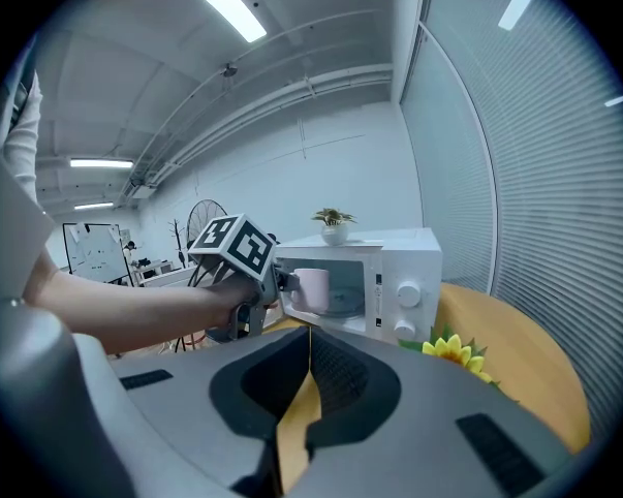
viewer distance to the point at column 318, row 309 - 302 mm.
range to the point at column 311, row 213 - 2135 mm.
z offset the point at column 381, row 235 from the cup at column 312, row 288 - 91 mm.
